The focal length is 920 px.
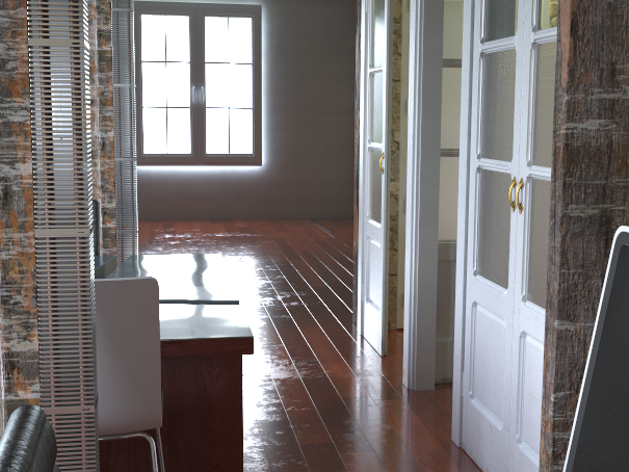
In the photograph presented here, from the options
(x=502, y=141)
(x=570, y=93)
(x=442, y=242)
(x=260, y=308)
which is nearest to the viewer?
(x=570, y=93)

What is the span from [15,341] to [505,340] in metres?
1.81

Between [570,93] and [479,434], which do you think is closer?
[570,93]

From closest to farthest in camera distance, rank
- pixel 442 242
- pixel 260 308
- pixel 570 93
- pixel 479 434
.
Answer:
pixel 570 93, pixel 479 434, pixel 442 242, pixel 260 308

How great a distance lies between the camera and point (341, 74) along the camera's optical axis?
11.8 metres

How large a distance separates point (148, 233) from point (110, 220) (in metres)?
5.31

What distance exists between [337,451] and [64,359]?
6.17ft

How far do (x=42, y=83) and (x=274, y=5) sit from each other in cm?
993

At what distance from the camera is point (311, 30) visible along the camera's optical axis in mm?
11653

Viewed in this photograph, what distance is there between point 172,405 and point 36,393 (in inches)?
51.3

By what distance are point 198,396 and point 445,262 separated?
1.71m

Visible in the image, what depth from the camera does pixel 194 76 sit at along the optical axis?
11381 millimetres

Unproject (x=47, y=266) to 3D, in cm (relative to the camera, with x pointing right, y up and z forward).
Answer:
(-57, -7, 200)

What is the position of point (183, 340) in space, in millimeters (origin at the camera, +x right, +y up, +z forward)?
(-400, -320, 2829)

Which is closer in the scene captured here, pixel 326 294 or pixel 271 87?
pixel 326 294

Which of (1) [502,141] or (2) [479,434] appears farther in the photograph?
(2) [479,434]

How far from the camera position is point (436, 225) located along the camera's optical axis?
174 inches

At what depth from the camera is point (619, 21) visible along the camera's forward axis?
206 centimetres

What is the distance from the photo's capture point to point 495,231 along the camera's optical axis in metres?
3.35

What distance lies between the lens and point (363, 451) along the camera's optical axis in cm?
370

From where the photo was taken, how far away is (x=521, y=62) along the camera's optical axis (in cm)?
304

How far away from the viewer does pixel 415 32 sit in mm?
4308

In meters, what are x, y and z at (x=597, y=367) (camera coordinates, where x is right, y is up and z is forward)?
(0.34, -0.16, 1.08)
